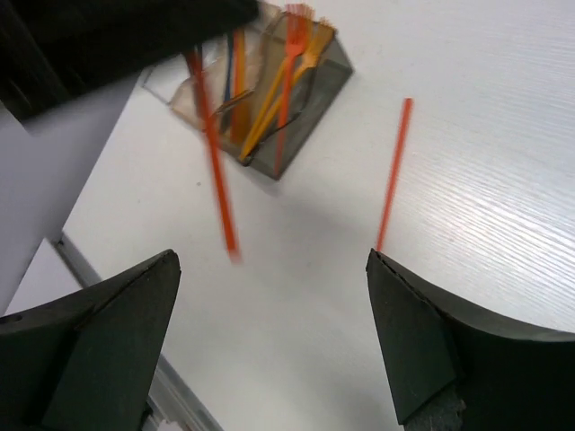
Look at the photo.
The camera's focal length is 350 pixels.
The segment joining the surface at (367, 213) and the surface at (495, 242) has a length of 4.5 inches.
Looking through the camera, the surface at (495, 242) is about 11.4 inches away.
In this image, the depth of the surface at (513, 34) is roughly 12.4 inches.
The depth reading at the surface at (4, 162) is 21.5 inches.
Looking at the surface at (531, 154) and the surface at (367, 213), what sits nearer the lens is the surface at (531, 154).
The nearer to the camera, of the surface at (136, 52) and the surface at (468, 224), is the surface at (136, 52).
